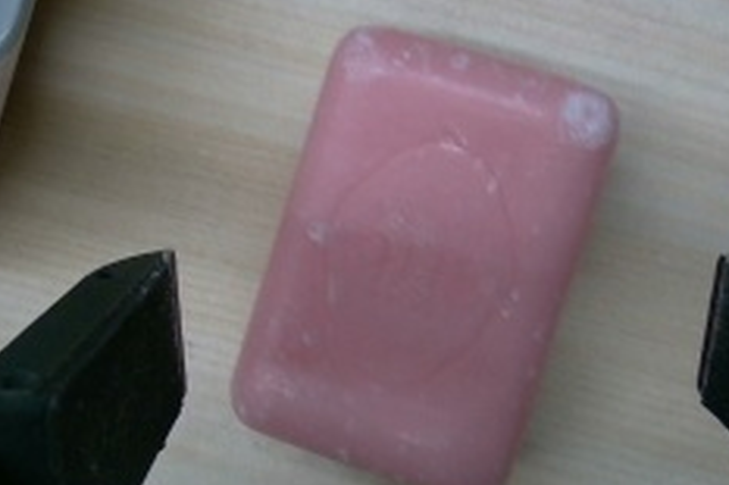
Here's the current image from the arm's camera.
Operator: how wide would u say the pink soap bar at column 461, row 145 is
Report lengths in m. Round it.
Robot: Looks like 0.05 meters.
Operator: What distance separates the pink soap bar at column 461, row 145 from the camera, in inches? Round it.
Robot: I'd estimate 5 inches.
